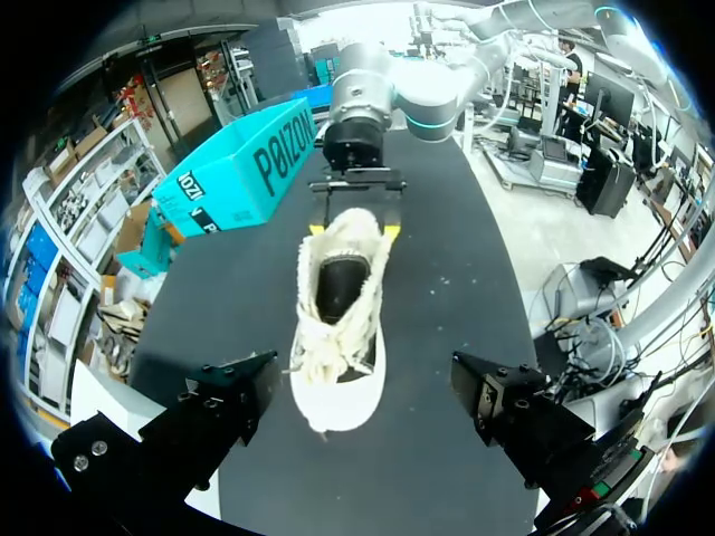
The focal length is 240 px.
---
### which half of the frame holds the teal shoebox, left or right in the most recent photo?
left

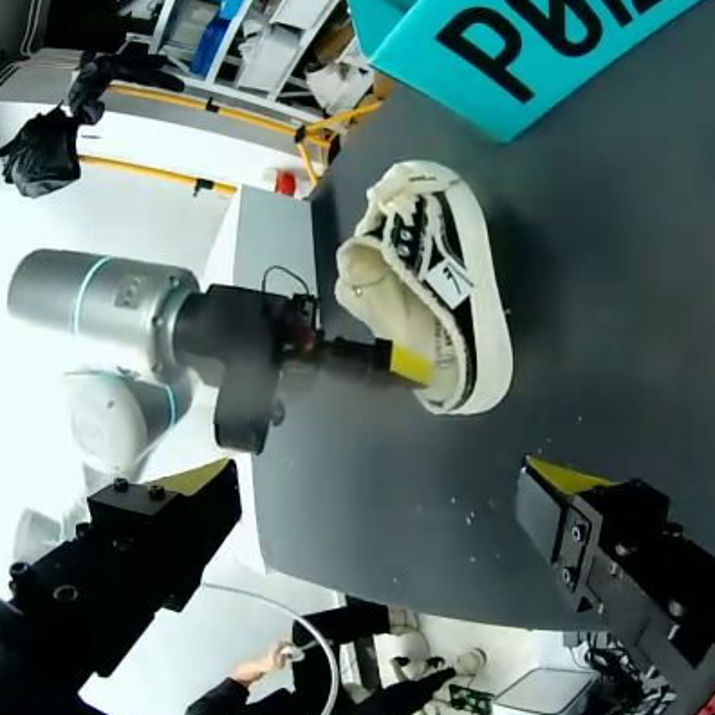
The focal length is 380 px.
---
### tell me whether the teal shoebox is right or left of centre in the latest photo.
right

